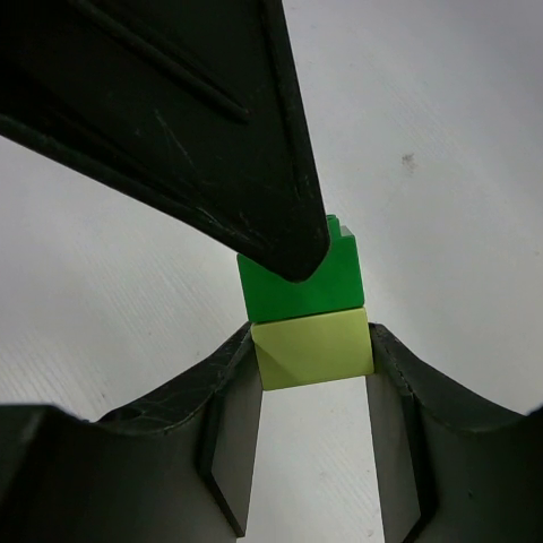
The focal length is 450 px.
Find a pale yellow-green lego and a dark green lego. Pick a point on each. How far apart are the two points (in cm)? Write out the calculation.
Pale yellow-green lego: pixel (324, 347), depth: about 12.1 cm
Dark green lego: pixel (334, 289), depth: about 11.8 cm
Offset across the image: about 1.6 cm
Depth offset = 12.1 - 11.8 = 0.3 cm
Straight-line distance = sqrt(offset across the image^2 + depth offset^2) = sqrt(1.6^2 + 0.3^2) = 1.6 cm
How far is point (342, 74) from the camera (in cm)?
41.8
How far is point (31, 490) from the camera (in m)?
0.04
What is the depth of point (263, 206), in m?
0.09
